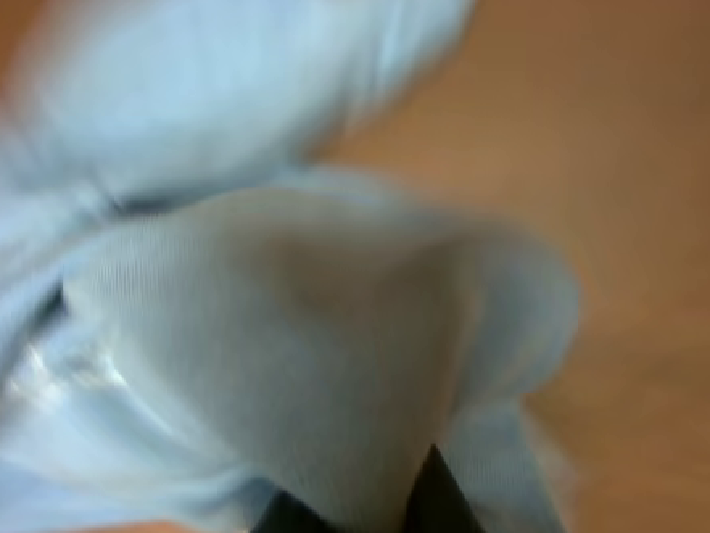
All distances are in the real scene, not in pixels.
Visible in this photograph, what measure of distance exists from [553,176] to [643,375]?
0.266 feet

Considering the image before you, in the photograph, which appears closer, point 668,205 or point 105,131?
point 668,205

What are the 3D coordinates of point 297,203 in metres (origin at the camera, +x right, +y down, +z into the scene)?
(-0.023, -0.025, 0.212)

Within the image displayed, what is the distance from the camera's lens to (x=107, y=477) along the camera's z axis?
20.4 cm

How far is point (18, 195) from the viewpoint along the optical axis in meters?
0.22

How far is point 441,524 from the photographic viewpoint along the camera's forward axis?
0.06 m

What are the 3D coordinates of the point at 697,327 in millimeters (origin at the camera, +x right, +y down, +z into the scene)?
(126, 22, 187)

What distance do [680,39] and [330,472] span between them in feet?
0.68

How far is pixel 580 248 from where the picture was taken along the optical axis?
0.635ft

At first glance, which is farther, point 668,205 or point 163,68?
point 163,68

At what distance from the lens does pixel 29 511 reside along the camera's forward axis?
21.0 centimetres

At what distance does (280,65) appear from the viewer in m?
0.21

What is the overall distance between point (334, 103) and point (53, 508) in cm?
19.6

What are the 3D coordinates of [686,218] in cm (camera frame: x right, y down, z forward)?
(12.3, -1.8, 19.0)

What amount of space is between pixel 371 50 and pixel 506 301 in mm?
112

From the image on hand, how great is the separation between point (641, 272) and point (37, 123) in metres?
0.25

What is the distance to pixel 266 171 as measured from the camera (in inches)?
8.42

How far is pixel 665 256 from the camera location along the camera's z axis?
0.623 ft

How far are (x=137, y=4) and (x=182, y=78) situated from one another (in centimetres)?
3.5

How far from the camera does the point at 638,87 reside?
19.5 cm

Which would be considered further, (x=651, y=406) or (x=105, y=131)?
(x=105, y=131)
